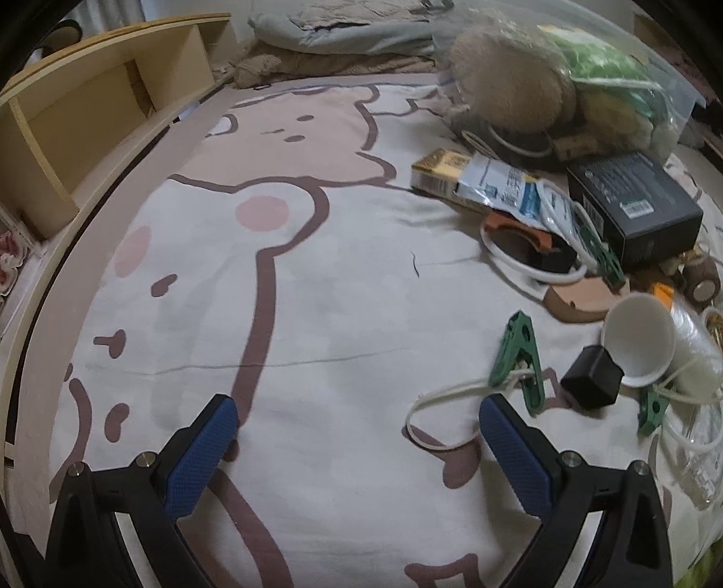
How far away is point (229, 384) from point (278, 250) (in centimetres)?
9.4

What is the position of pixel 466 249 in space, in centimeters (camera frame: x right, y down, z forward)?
(7.0, -3.0, 18.4)

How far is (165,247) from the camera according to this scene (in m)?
0.182

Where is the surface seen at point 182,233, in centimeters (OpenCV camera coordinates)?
(-13.9, -5.0, 19.2)

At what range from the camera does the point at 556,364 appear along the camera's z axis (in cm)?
12.5

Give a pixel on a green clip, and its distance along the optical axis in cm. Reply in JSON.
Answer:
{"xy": [520, 359], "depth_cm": 12.0}

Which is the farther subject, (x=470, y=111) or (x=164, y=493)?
(x=470, y=111)

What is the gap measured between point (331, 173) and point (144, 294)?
18.5 cm

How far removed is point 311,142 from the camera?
0.300 m

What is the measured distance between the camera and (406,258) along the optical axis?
7.14 inches

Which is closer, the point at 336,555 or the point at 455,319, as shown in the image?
the point at 336,555

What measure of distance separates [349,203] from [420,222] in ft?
0.188

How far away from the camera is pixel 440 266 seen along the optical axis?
175mm

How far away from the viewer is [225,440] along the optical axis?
0.091m

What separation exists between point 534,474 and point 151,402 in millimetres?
166

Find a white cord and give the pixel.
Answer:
[446, 411]

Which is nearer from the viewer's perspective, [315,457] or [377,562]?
[377,562]

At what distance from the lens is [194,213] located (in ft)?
0.678

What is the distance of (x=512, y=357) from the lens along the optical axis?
11.7cm
